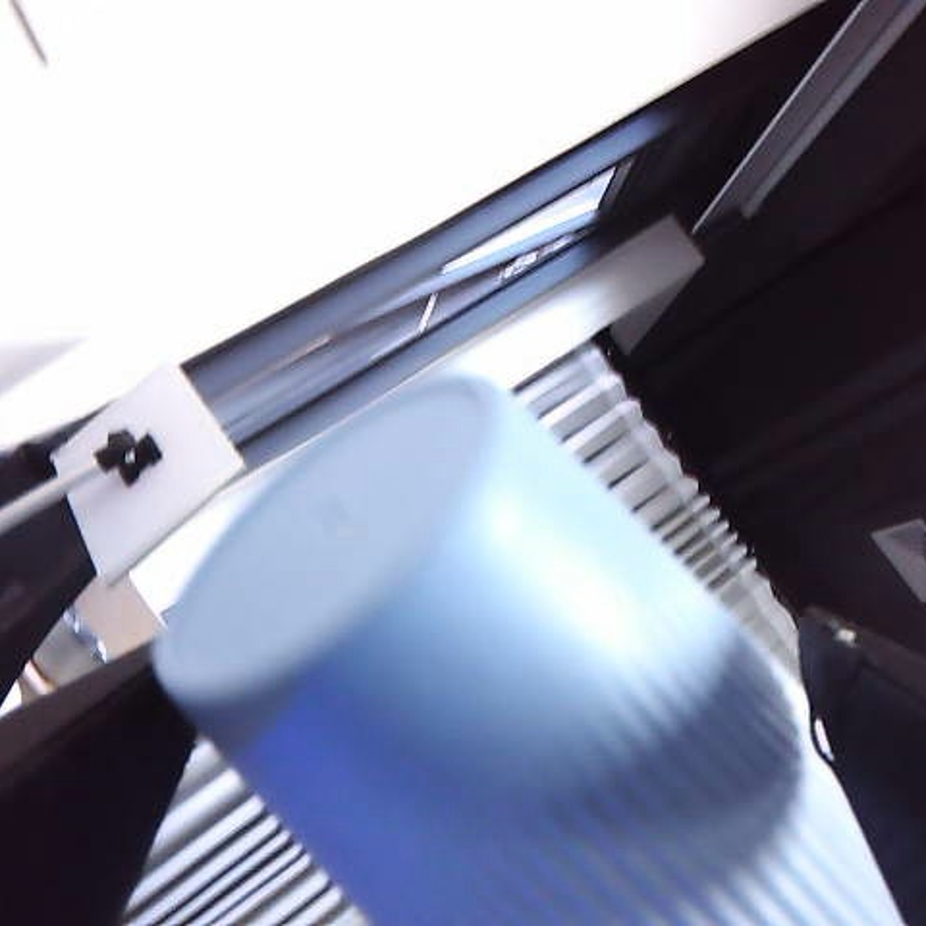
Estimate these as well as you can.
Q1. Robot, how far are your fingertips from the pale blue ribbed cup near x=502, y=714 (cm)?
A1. Approximately 4.0 cm.

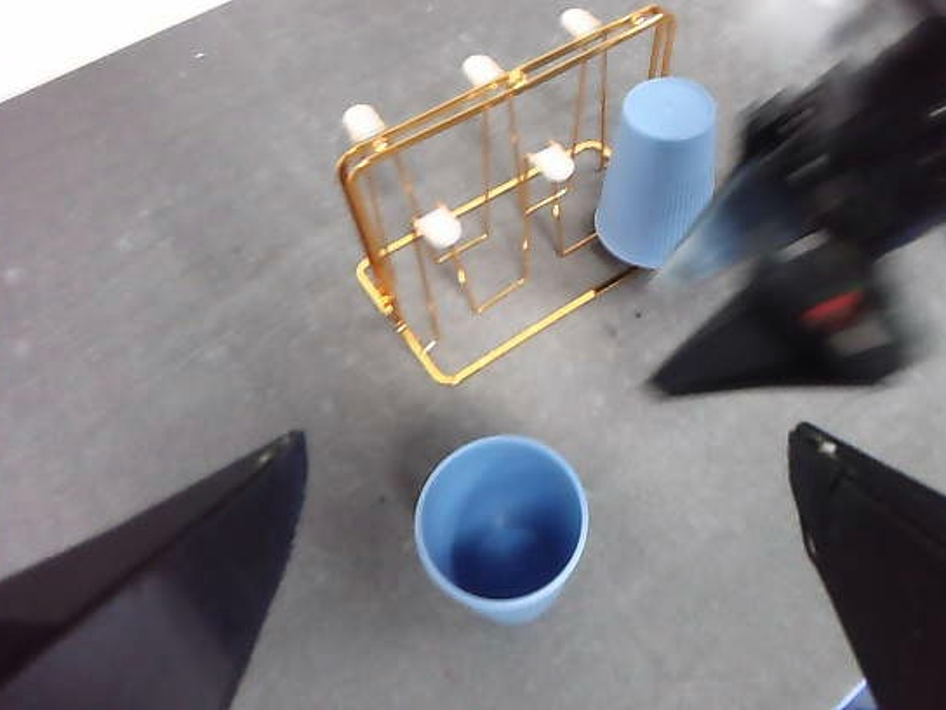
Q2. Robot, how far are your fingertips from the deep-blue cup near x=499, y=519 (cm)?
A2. Approximately 34.9 cm.

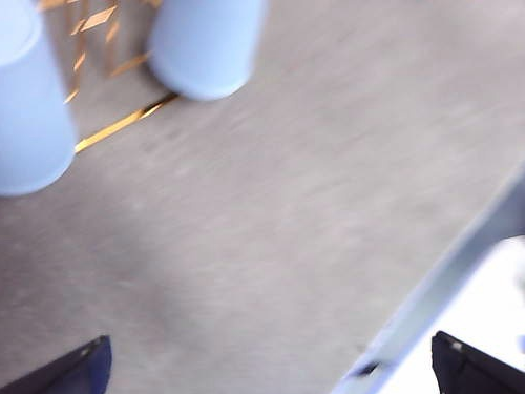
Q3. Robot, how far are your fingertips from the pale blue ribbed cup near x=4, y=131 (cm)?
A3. Approximately 21.7 cm.

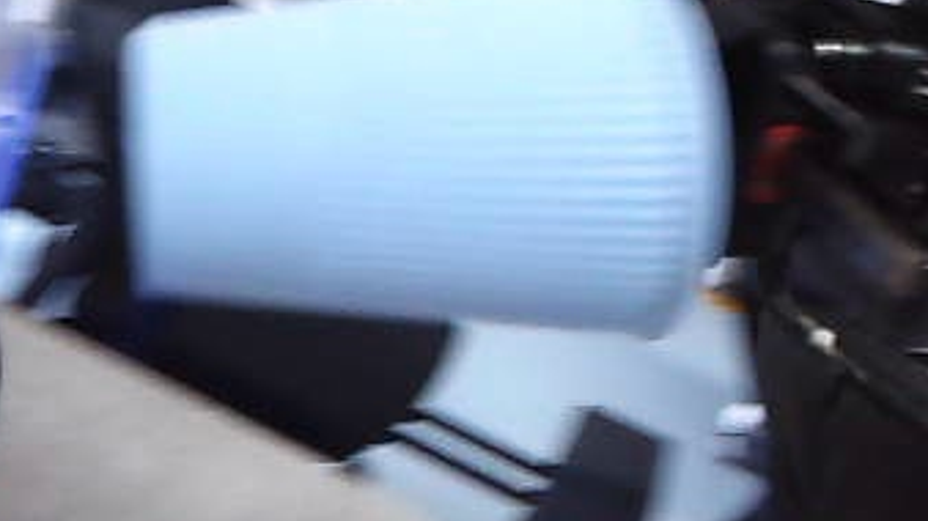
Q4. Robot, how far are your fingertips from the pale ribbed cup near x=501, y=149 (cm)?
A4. Approximately 13.0 cm.

